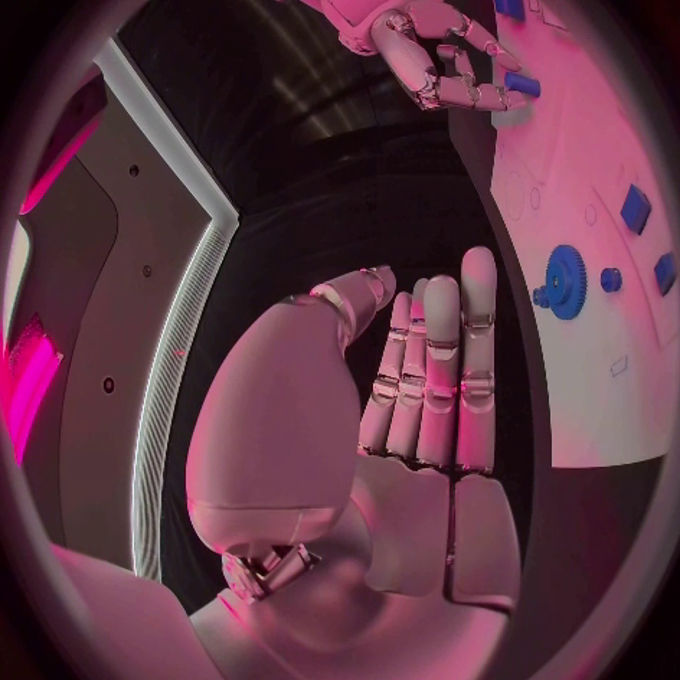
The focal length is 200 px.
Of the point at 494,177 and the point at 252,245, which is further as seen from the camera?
the point at 252,245

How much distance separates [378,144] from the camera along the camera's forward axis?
103.0cm

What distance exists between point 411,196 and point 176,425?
2146 millimetres

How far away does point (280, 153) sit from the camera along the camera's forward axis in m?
1.194

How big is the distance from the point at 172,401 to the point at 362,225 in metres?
1.799

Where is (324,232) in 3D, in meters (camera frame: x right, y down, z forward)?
(-0.085, -0.474, 1.019)

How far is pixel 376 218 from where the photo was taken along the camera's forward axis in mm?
892

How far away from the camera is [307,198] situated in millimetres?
1178

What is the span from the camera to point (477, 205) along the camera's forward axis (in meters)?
0.673

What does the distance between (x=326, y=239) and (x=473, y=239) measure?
717 mm

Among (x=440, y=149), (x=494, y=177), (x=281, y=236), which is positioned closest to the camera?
(x=494, y=177)

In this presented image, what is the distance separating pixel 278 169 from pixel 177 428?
189.2 centimetres

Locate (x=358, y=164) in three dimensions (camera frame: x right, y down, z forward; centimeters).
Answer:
(10.9, -89.4, 105.7)

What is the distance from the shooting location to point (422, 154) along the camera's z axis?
2.855 ft

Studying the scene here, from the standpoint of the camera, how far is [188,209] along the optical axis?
4.431ft

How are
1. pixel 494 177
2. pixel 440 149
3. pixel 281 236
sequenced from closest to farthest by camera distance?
pixel 494 177 → pixel 440 149 → pixel 281 236

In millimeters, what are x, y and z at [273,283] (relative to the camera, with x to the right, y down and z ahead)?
(-394, -268, 1097)

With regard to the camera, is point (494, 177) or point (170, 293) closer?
point (494, 177)

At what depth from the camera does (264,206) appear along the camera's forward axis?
1423 millimetres

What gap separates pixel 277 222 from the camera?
4.161ft

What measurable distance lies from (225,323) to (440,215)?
1.382 metres

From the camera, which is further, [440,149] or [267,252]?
[267,252]

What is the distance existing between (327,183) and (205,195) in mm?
1297
